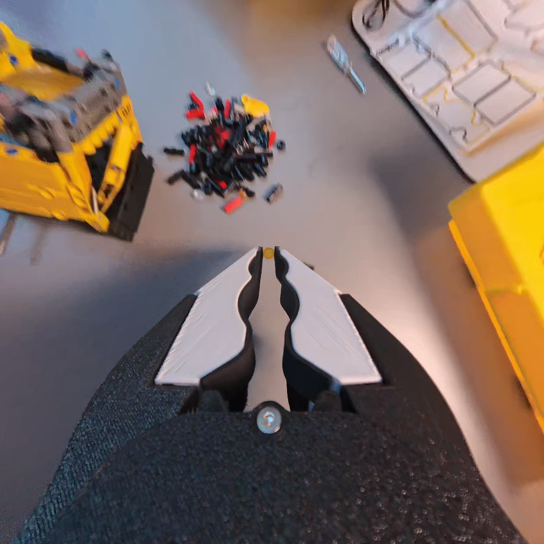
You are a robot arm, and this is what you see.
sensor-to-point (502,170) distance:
13 centimetres.
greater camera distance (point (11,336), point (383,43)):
Point (383,43).
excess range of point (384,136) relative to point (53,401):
5 centimetres.
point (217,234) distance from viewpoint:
18 centimetres.
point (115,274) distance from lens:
17 centimetres.
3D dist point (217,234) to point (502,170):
18 centimetres.
